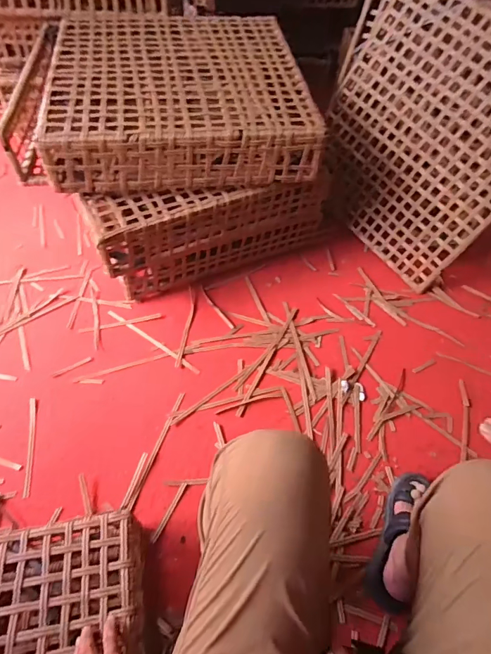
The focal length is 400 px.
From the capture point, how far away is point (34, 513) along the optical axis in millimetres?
839

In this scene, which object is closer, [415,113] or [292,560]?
[292,560]

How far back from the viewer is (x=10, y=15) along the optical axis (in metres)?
1.242

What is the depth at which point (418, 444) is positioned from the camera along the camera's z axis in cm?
99.6

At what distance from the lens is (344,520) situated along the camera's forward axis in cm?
87.4

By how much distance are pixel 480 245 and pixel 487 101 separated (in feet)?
1.822

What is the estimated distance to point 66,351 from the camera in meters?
1.082

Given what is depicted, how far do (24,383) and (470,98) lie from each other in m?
1.427

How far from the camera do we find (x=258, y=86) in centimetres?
103.3

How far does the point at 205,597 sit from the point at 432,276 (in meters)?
1.182

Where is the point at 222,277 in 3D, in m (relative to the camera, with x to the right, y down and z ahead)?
(-0.074, -0.161, 1.290)

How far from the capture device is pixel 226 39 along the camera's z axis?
1170 millimetres

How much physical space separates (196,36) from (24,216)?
82.5 centimetres

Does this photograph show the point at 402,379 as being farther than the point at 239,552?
Yes

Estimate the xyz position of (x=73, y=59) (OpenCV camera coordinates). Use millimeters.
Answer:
(-454, -707, 1058)

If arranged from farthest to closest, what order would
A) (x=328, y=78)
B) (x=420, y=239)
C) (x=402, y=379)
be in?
(x=328, y=78) > (x=420, y=239) > (x=402, y=379)

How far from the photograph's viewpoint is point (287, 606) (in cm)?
36.2

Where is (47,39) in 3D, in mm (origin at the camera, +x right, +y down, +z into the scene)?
(-608, -881, 1229)

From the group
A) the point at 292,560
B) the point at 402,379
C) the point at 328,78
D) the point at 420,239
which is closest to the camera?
the point at 292,560

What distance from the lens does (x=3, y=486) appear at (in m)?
0.866

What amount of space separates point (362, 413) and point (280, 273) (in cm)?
52.2

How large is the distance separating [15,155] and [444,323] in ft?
4.245

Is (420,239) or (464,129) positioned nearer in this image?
(464,129)
